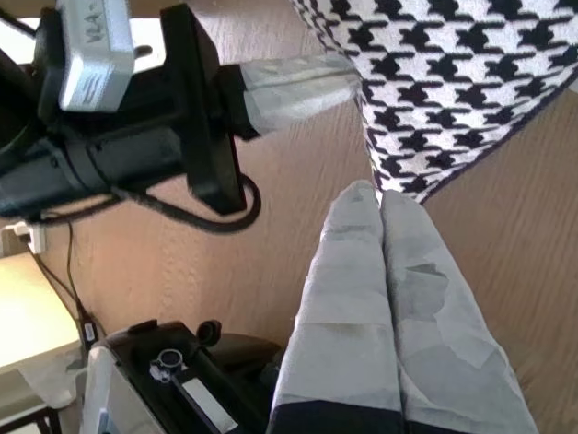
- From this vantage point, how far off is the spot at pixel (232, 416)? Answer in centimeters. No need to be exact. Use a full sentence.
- The distance between the lens and the spot at pixel (232, 416) is 51 centimeters.
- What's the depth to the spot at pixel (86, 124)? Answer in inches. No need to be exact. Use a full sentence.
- From the viewpoint of this photo, the spot at pixel (86, 124) is 12 inches away.
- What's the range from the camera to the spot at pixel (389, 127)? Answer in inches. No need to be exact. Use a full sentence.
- Measured from the camera, the spot at pixel (389, 127) is 13 inches away.
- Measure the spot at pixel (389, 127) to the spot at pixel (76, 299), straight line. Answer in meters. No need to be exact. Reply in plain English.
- Straight-line distance, the spot at pixel (389, 127) to the spot at pixel (76, 299): 1.32 meters.
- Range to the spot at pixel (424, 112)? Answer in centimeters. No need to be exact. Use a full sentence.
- In this image, the depth of the spot at pixel (424, 112) is roughly 31 centimeters.
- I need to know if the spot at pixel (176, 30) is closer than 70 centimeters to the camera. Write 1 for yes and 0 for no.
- 1
